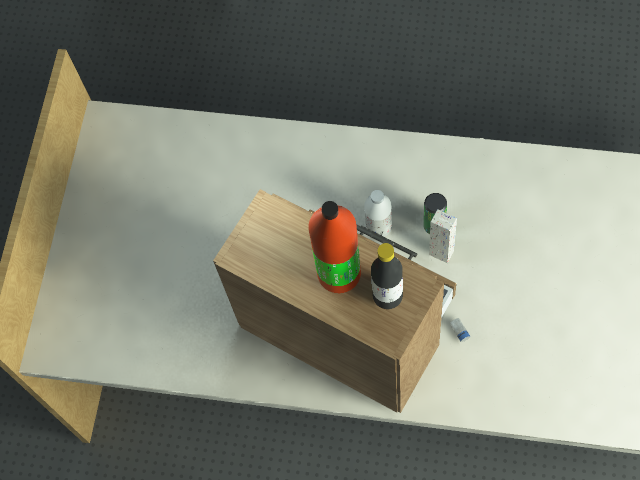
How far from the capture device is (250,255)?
2.393 meters

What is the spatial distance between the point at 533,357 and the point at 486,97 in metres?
1.268

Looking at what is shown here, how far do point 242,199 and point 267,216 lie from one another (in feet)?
1.562

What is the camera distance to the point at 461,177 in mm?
2874

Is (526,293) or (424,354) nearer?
(424,354)

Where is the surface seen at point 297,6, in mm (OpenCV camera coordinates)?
(-75, -777, 3910)

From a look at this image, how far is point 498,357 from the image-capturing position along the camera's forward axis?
2.689 metres

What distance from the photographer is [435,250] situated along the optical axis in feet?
9.035

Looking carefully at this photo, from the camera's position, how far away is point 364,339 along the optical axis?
230.6 centimetres

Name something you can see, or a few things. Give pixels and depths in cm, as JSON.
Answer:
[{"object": "box", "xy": [442, 236], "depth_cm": 265.9}]

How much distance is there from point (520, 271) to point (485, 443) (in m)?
0.724

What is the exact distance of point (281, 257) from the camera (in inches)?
93.97

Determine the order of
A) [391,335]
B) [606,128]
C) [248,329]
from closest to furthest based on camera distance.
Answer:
1. [391,335]
2. [248,329]
3. [606,128]

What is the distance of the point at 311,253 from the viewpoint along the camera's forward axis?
7.828 ft

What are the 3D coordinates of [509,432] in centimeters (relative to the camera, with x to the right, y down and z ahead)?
(42.3, 42.9, 262.0)

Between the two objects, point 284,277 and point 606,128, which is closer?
point 284,277

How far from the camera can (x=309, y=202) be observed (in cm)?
287.5

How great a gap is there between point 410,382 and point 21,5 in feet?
7.122
